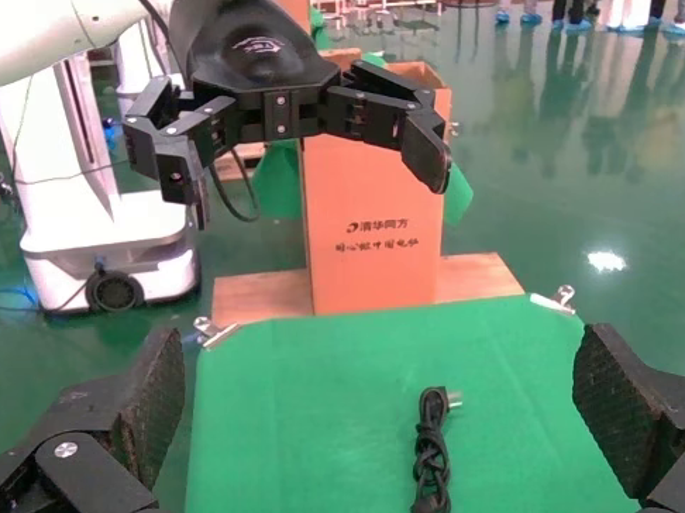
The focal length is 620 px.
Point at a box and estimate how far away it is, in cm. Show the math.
Pixel: (371, 209)
Endpoints: (306, 226), (441, 217)
Span in pixels = sqrt((441 - 306)**2 + (226 - 217)**2) = 135 px
Physical span ~ 34.7 cm
Depth = focal length * physical span / span in pixels = 620 * 34.7 / 135 = 159.4 cm
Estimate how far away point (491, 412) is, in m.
0.735
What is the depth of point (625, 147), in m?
2.748
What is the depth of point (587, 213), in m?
2.253
